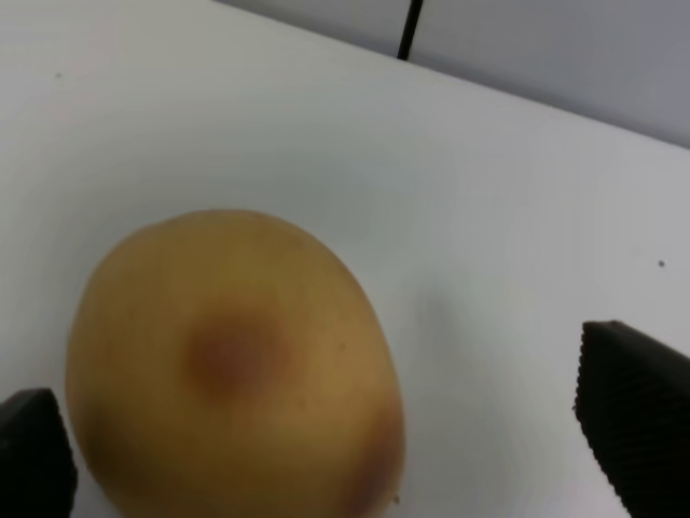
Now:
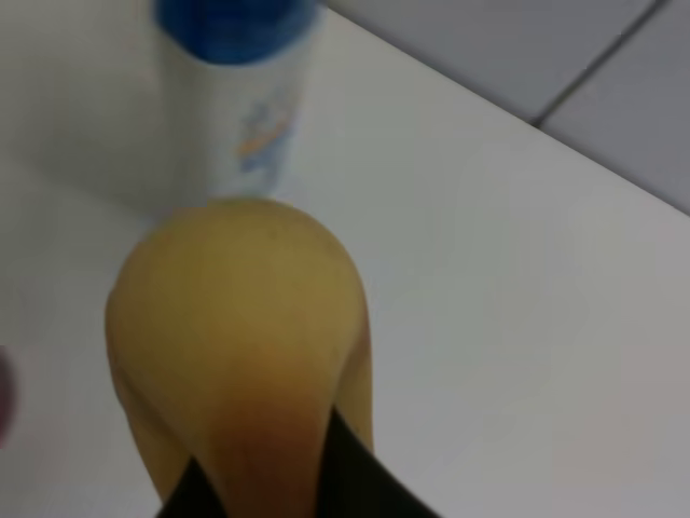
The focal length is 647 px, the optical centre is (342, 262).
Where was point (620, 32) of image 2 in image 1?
out of view
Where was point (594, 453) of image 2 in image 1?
out of view
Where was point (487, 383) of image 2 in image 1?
out of view
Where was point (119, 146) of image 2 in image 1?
out of view
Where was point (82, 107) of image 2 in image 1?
out of view
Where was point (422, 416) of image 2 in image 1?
out of view
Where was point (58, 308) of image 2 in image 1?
out of view
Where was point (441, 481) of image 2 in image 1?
out of view
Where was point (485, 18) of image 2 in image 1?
out of view
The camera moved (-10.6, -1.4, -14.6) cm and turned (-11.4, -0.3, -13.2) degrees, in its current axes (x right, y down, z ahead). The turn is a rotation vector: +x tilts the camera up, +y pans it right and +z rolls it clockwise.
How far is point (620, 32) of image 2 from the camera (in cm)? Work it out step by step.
Same point in image 1: out of view, so can't triangulate
Estimated depth: about 28.8 cm
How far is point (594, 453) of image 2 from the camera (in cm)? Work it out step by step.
Same point in image 1: out of view, so can't triangulate
Estimated depth: about 30.7 cm
